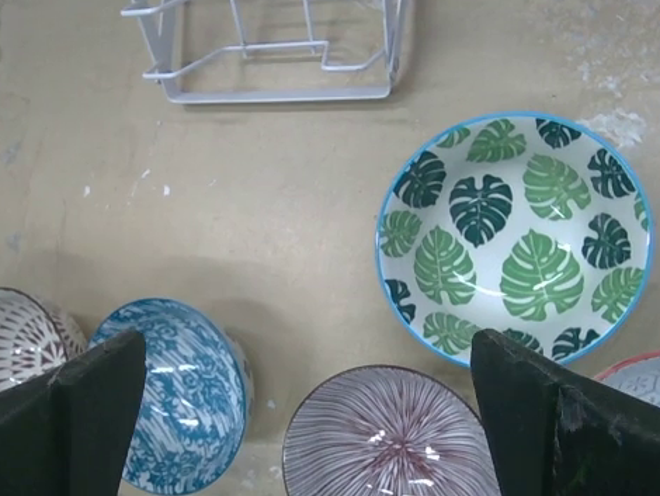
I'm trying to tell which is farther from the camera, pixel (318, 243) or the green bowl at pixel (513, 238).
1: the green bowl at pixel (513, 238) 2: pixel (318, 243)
2
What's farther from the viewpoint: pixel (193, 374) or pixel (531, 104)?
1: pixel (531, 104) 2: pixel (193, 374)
2
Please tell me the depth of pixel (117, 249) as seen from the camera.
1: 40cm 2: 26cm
1
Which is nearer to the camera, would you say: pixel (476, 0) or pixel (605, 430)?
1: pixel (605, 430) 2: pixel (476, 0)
1
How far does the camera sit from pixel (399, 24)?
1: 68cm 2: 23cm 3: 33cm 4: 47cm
3
